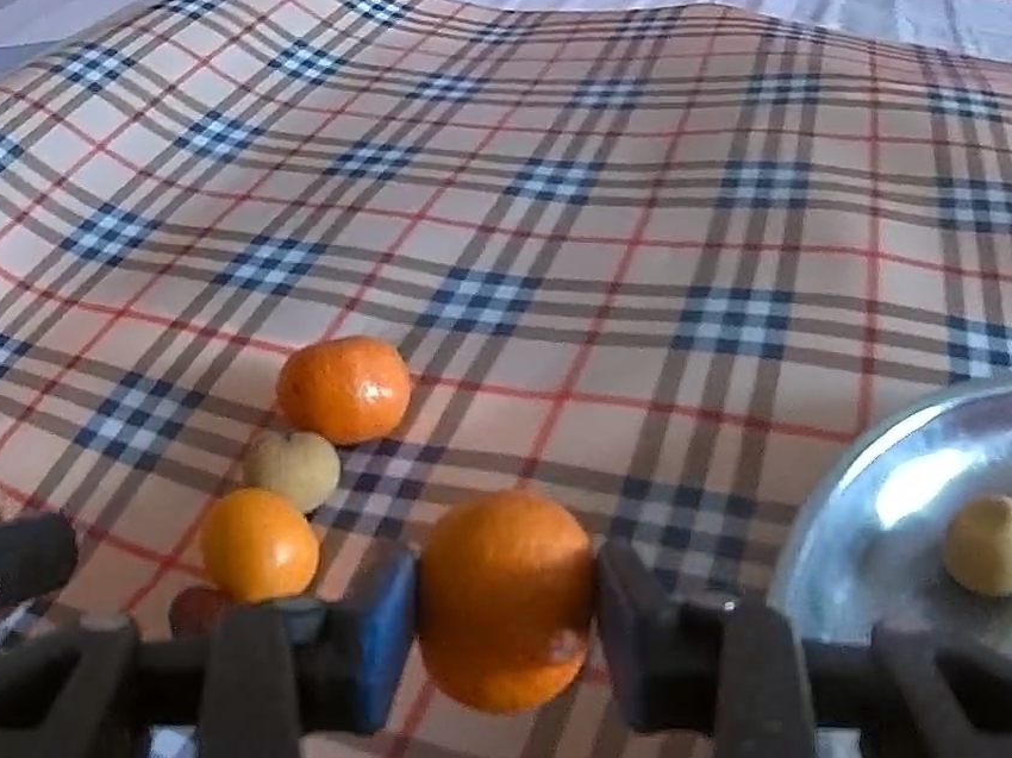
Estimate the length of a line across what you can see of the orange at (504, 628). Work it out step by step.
Actual size ≈ 3.7 cm
Edges: (501, 714), (509, 491)
Size in pixels = sqrt((509 - 501)^2 + (714 - 491)^2) = 223 px
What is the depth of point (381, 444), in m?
0.30
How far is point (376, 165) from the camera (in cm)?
45.0
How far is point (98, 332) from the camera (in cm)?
35.5
